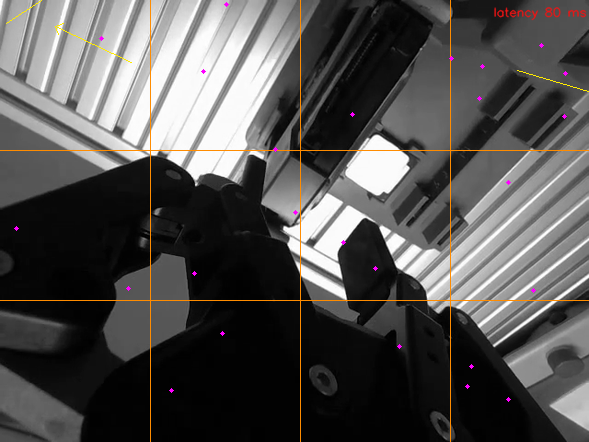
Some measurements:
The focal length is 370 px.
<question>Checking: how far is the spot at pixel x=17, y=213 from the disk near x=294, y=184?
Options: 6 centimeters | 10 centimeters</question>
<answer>10 centimeters</answer>
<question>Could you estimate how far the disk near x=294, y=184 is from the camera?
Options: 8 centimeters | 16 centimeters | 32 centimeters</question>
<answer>16 centimeters</answer>
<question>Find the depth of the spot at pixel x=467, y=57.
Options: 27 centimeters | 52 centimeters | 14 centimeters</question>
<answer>27 centimeters</answer>
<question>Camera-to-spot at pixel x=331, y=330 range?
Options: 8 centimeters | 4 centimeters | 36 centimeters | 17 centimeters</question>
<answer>8 centimeters</answer>
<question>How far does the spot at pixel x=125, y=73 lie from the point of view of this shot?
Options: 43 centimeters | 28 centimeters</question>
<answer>28 centimeters</answer>
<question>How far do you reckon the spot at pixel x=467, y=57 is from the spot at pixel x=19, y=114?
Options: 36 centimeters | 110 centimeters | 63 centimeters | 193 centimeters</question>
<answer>36 centimeters</answer>
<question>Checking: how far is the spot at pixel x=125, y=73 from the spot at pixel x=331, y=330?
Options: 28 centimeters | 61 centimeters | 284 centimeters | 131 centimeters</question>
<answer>28 centimeters</answer>
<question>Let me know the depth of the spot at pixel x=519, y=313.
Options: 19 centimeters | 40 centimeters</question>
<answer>40 centimeters</answer>
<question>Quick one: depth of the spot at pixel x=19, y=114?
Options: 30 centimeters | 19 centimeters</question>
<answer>30 centimeters</answer>
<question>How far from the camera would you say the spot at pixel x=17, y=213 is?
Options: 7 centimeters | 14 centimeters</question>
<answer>7 centimeters</answer>
